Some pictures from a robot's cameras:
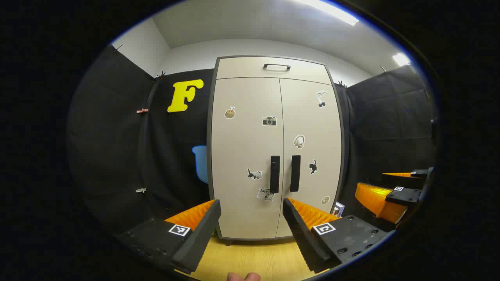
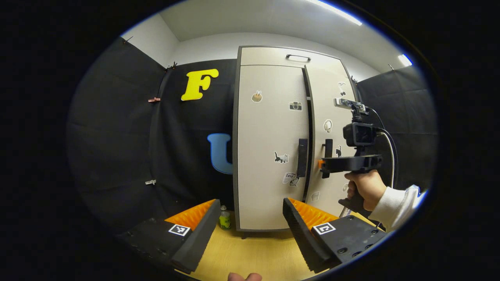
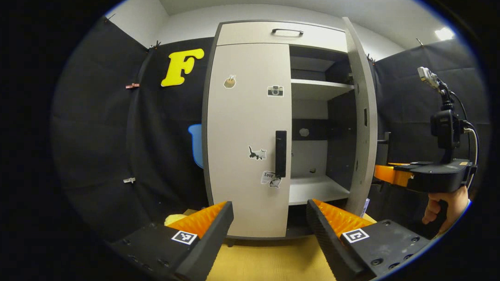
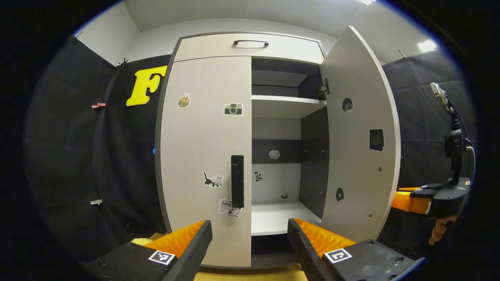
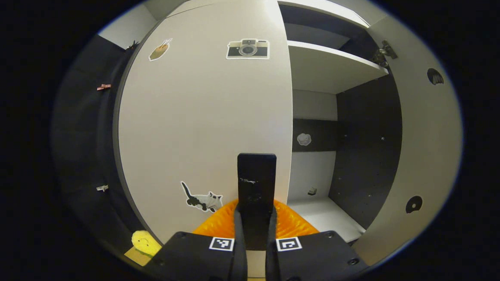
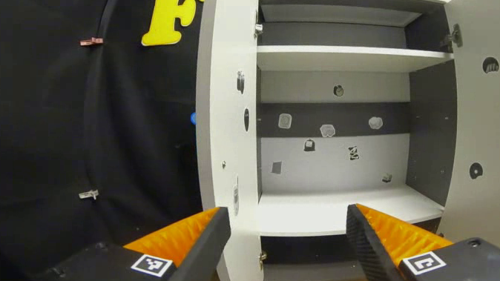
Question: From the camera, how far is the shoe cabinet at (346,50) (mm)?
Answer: 410 millimetres.

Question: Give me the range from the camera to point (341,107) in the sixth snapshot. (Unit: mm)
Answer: 684 millimetres.

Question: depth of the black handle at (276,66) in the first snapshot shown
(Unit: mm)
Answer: 447 millimetres.

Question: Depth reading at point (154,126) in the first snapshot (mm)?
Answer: 765 millimetres.

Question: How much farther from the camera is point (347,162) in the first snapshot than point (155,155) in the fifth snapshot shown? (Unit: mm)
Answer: 647 millimetres.

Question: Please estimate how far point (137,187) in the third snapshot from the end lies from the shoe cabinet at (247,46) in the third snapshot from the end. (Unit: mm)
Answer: 1009 millimetres.

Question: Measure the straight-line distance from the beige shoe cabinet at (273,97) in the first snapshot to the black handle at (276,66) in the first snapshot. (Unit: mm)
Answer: 188 millimetres.

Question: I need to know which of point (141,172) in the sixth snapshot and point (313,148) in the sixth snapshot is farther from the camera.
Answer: Point (141,172) in the sixth snapshot.

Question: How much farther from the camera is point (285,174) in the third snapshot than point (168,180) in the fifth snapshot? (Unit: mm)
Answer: 282 millimetres.

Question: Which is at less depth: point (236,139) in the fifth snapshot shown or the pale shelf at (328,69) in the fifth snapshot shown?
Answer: Point (236,139) in the fifth snapshot shown.

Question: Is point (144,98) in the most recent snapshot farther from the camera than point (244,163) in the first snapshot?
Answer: Yes.

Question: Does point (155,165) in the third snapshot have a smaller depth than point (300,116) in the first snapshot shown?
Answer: No.

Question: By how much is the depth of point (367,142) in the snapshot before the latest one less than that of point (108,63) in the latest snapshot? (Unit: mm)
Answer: 519 millimetres.

